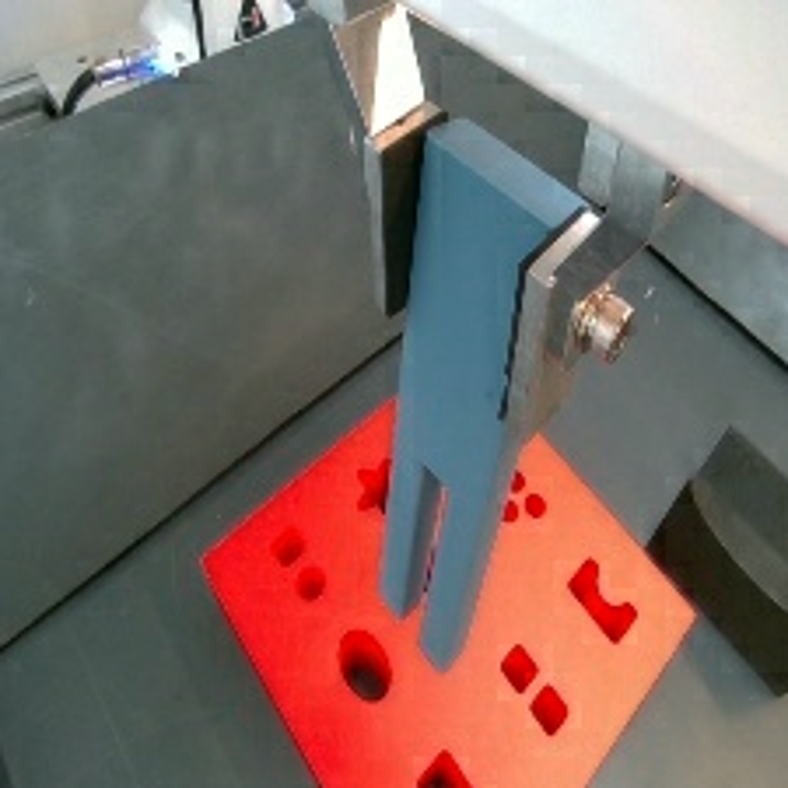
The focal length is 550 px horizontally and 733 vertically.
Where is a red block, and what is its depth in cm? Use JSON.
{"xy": [457, 779], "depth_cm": 30.9}
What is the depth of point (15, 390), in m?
0.34
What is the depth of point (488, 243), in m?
0.13
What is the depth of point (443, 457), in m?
0.17
